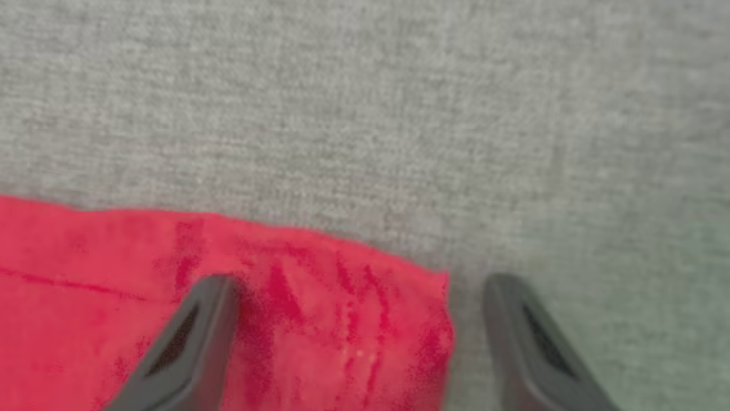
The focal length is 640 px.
sensor-to-spot at (177, 121) distance (cm): 11.3
range the spot at (720, 339) to the spot at (103, 84) (cm): 11.2
the spot at (103, 84) z distance from camera (cm): 11.7
lens-to-spot at (720, 339) distance (cm): 9.1
the spot at (192, 388) z-depth (cm): 8.1
depth to the spot at (598, 58) (cm): 10.3
depth to the spot at (555, 366) (cm): 8.5
